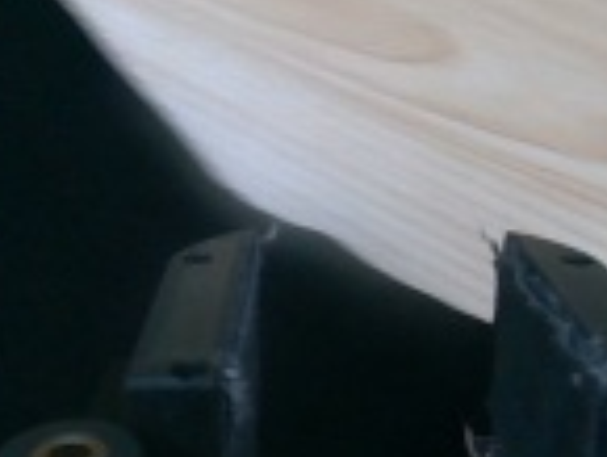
sensor-to-surface at (563, 140) distance (metres) ... 0.190
the surface at (483, 350) → the surface at (571, 274) length (metres) ... 0.083
dist the surface at (563, 140) to the surface at (249, 2) (metres) ... 0.074
the surface at (56, 383) camera distance (metres) ... 0.161
the surface at (483, 350) depth beyond the surface at (203, 379) (metres) ... 0.095
farther one between the surface at (554, 69) and the surface at (571, 274) ... surface at (554, 69)
